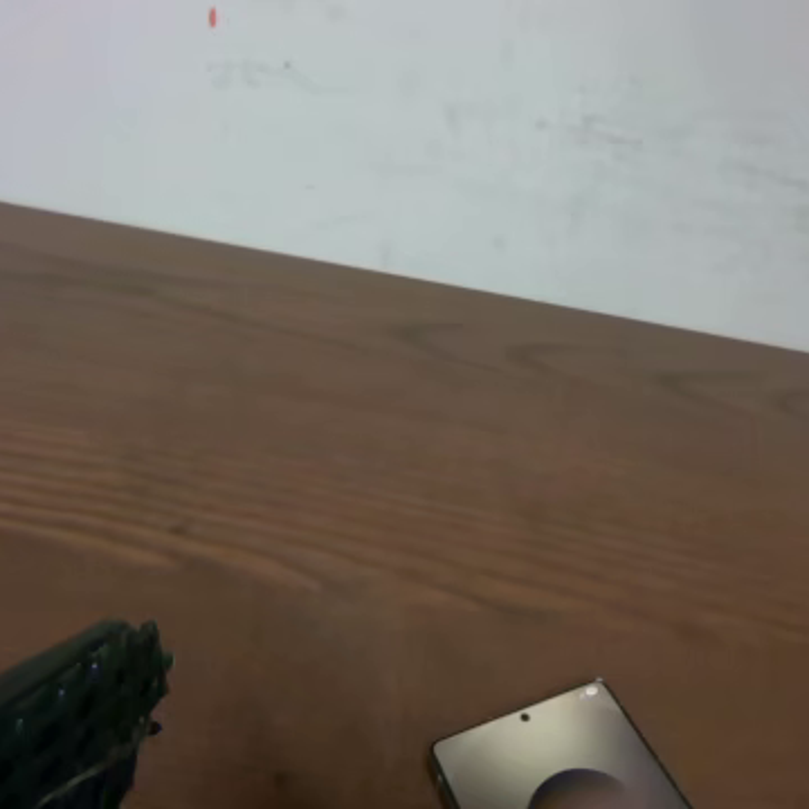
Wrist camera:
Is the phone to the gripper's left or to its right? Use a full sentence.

The lateral correction needed for the phone is to the right.

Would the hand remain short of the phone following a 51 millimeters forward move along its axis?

Yep.

